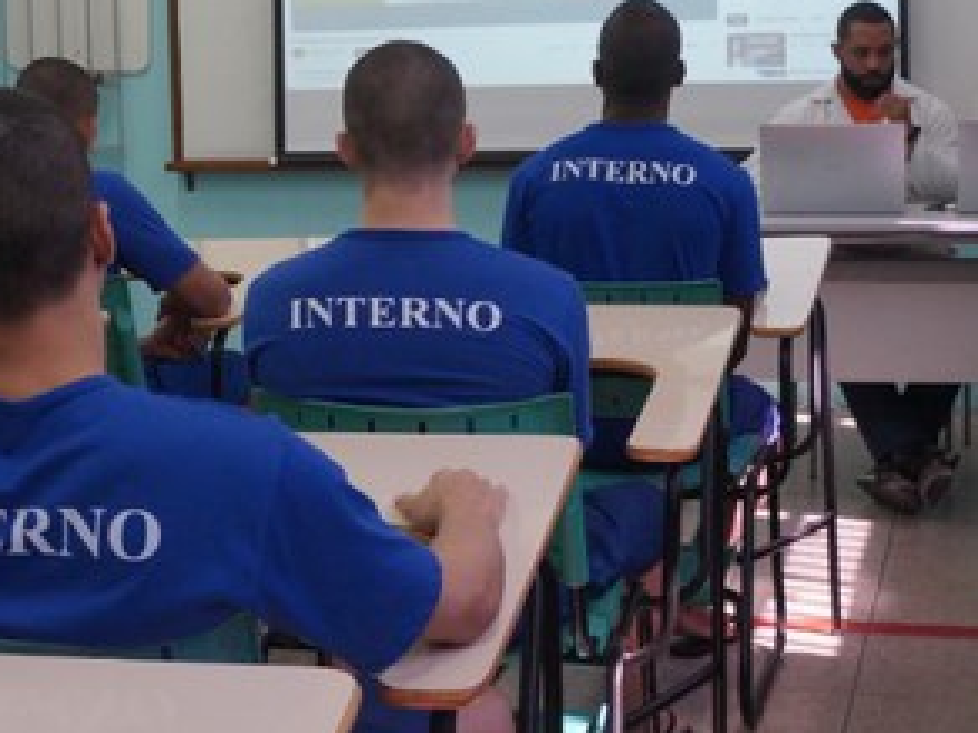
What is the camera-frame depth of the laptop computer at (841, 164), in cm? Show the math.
Edge pixels: (755, 171), (907, 169)
Actual span across the line of sight ≈ 38.5 cm
Apparent span = √((907 - 755)² + (171 - 169)²) = 152 px
Focal length ≈ 2040 px
Distance = focal length × actual span / apparent span = 2040 × 38.5 / 152 = 516.7 cm
